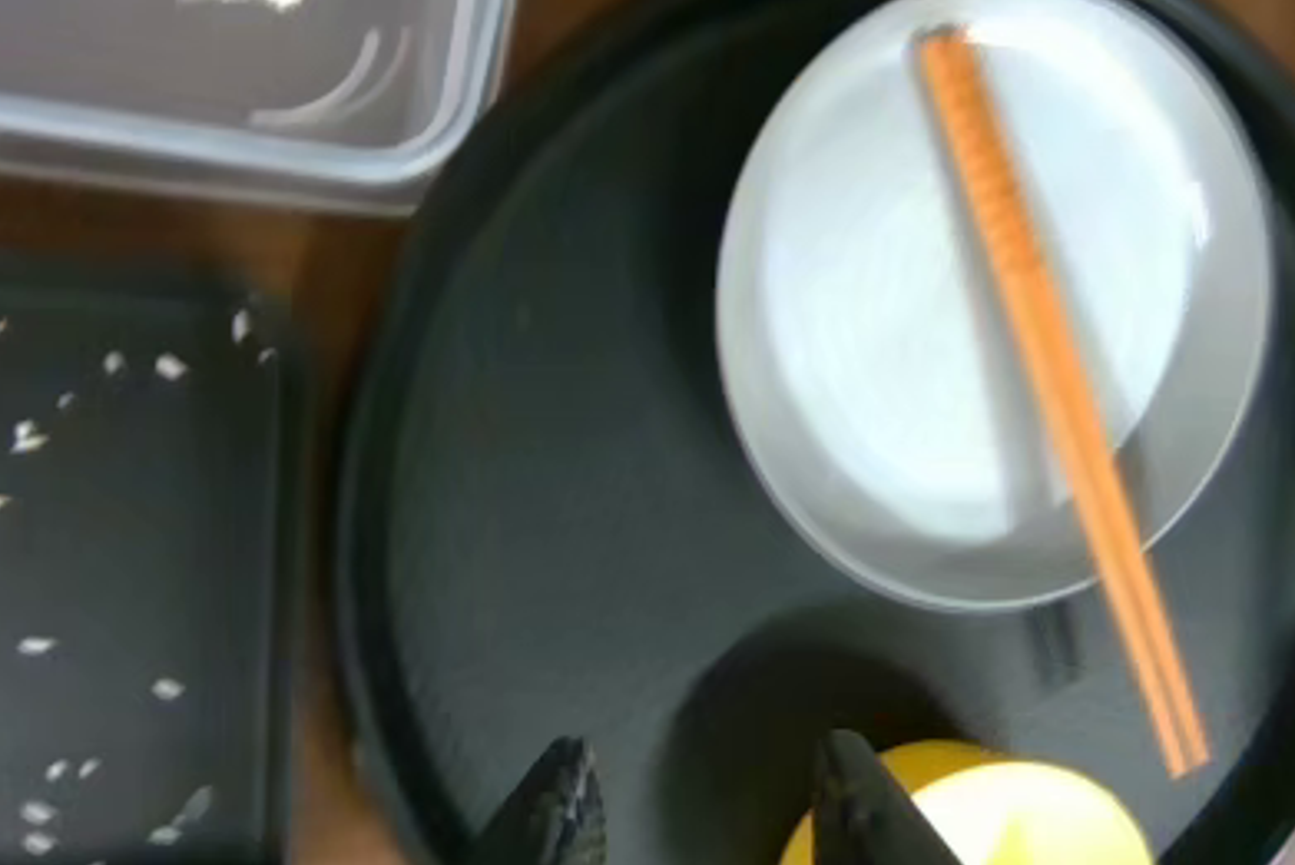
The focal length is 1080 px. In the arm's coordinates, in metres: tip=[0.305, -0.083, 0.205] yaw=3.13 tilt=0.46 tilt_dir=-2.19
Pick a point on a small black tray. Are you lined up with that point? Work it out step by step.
Small black tray: pixel (587, 591)
Spot straight below the gripper: (504, 468)
Error right in the image ~ 0.023 m
Error up in the image ~ -0.037 m
Image right, in the arm's axes = (cos(yaw), sin(yaw)) = (cos(3.13), sin(3.13)) = (-1.000, 0.012)
Image up, in the arm's axes = (-sin(yaw), cos(yaw)) = (-0.012, -1.000)
Move = error right * image right + error up * image up = 0.023 * (-1.000, 0.012) + (-0.037) * (-0.012, -1.000) = (-0.023, 0.037) m
Goal = tip + move = (0.305, -0.083) + (-0.023, 0.037) = (0.282, -0.046) m
Length of the move = sqrt((-0.023)**2 + 0.037**2) = 0.044 m
Lined up (within 0.02 m)? 0.044 >= 0.02, so no
